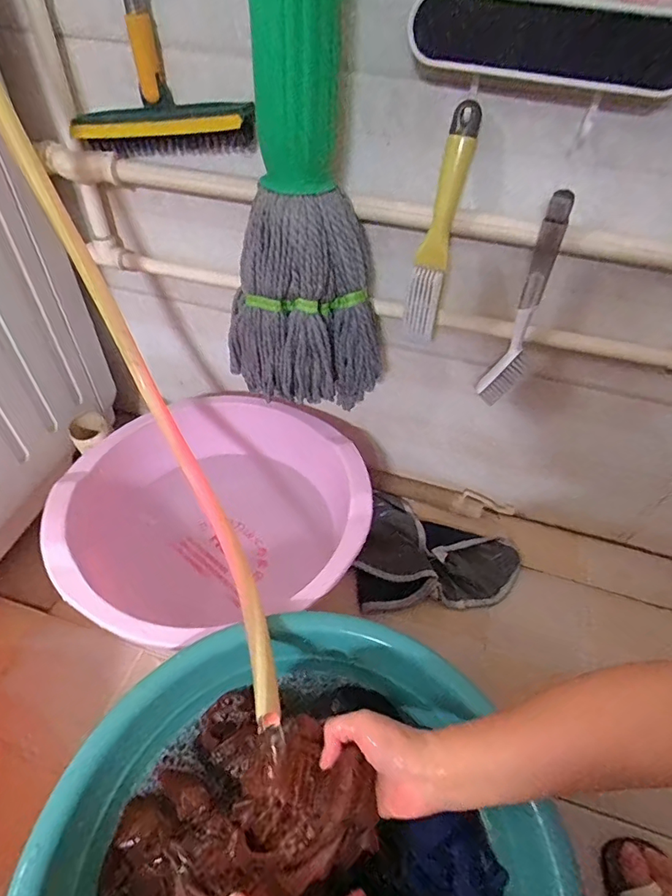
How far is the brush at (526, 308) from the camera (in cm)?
53.7
